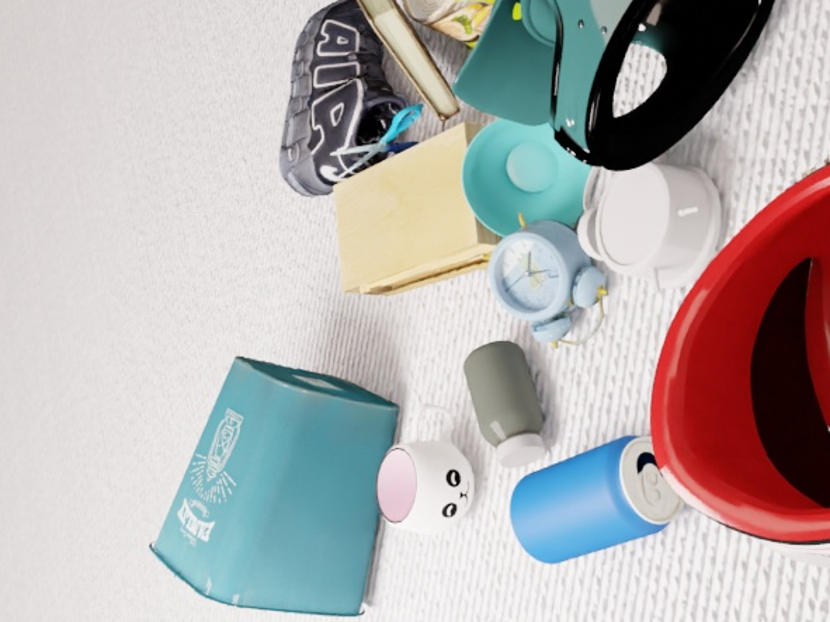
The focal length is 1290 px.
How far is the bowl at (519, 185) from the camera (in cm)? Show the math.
Edge pixels: (462, 170), (592, 170)
Real size ≈ 12.2 cm
Size in the image = 592 - 462 = 130 px
Distance = focal length * real size / size in the image = 1290 * 12.2 / 130 = 121.1 cm
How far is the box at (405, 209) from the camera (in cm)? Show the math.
Edge pixels: (339, 263), (498, 237)
Real size ≈ 16.5 cm
Size in the image = sqrt((498 - 339)^2 + (263 - 237)^2) = 161 px
Distance = focal length * real size / size in the image = 1290 * 16.5 / 161 = 132.2 cm
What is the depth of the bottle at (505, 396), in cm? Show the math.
Edge pixels: (491, 342), (523, 467)
Real size ≈ 11.9 cm
Size in the image = sqrt((523 - 491)^2 + (467 - 342)^2) = 129 px
Distance = focal length * real size / size in the image = 1290 * 11.9 / 129 = 119.0 cm
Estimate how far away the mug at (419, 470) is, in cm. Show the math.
Edge pixels: (426, 405), (425, 534)
Real size ≈ 12.5 cm
Size in the image = sqrt((426 - 425)^2 + (534 - 405)^2) = 129 px
Distance = focal length * real size / size in the image = 1290 * 12.5 / 129 = 125.0 cm
